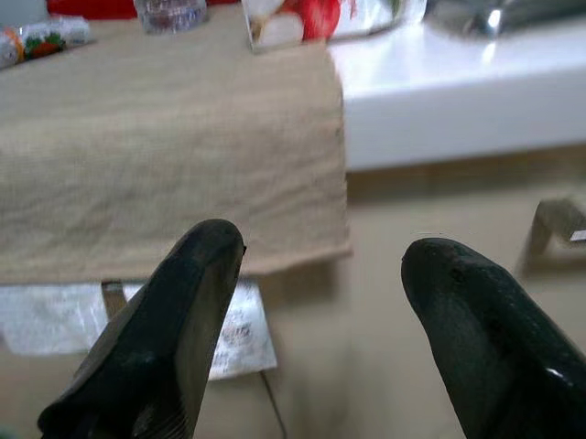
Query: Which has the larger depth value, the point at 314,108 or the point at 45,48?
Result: The point at 45,48.
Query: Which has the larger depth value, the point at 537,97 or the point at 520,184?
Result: The point at 520,184.
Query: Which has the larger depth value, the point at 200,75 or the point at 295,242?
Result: The point at 200,75.
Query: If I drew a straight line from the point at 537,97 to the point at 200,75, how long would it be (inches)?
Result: 6.3 inches.
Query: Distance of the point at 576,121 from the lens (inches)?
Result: 6.2 inches.
